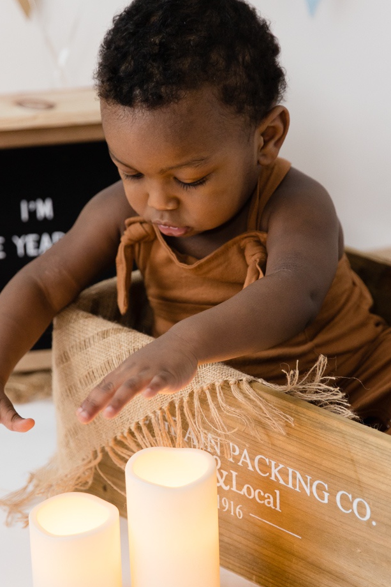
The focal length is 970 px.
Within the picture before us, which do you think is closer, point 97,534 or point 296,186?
point 97,534

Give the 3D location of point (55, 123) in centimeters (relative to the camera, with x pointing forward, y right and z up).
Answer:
(131, -19, 23)

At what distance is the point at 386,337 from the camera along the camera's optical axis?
1106 millimetres

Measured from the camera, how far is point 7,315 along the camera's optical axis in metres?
1.01

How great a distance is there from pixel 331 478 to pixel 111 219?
16.5 inches

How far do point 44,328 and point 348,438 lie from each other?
0.40 metres

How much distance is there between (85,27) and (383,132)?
569 mm

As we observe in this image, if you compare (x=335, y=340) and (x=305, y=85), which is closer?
(x=335, y=340)

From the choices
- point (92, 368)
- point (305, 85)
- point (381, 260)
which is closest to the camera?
point (92, 368)

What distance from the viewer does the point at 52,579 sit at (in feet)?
2.67

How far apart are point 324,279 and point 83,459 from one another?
30 centimetres

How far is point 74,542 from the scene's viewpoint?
789 mm

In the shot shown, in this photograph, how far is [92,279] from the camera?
1.11 m

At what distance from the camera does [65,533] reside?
33.9 inches

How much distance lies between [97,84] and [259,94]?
155 mm

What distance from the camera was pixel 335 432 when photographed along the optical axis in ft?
2.59

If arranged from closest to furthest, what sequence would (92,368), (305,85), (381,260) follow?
(92,368) < (381,260) < (305,85)

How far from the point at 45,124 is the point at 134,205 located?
423 mm

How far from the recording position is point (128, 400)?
0.75 meters

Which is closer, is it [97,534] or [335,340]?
[97,534]

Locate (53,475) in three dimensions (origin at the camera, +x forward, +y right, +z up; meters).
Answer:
(1.05, -0.15, -0.19)

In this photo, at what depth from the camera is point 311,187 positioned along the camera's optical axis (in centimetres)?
101

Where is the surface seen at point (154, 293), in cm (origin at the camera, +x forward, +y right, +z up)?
(109, -5, 0)
